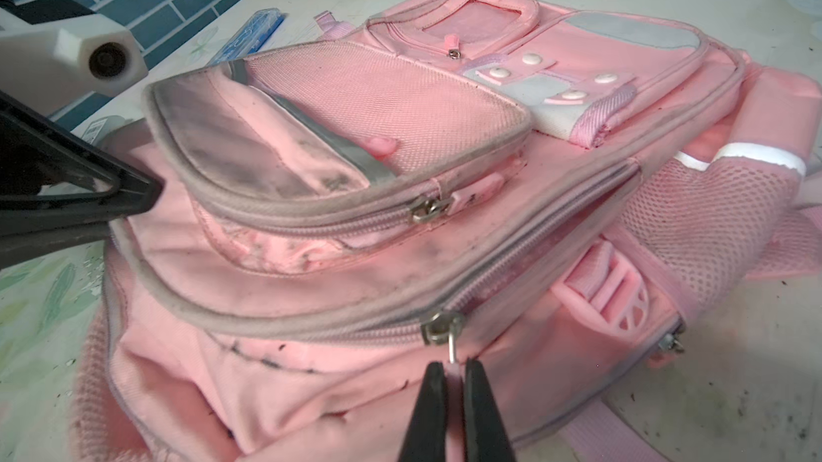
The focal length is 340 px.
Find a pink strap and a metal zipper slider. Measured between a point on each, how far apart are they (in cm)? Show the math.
Pink strap: at (607, 443), depth ≈ 16.6 cm
Metal zipper slider: at (441, 329), depth ≈ 10.3 cm
Difference in the image plane ≈ 11.2 cm
Depth difference = 16.6 - 10.3 = 6.3 cm
Straight-line distance = sqrt(difference in the image plane^2 + depth difference^2) = sqrt(11.2^2 + 6.3^2) = 12.9 cm
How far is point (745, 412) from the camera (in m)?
0.164
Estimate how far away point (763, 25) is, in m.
0.317
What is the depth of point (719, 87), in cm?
19.9
